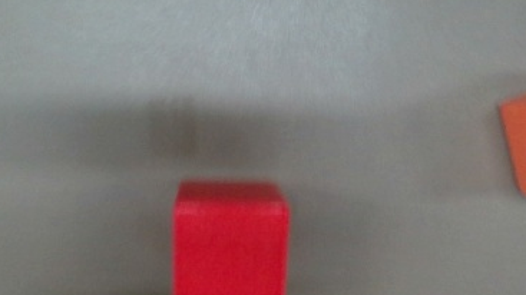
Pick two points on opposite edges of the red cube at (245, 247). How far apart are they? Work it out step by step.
Real size ≈ 4.9 cm
Endpoints: (174, 247), (287, 247)
Apparent size = 287 − 174 = 113 px
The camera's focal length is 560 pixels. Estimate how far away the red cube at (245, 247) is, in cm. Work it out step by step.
Depth = focal length × real size / apparent size = 560 × 4.9 / 113 = 24.3 cm
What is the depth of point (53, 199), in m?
0.285
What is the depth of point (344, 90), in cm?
27.1
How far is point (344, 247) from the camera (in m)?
0.296
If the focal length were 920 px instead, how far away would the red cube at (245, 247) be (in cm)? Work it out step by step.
Depth = focal length × real size / apparent size = 920 × 4.9 / 113 = 39.9 cm
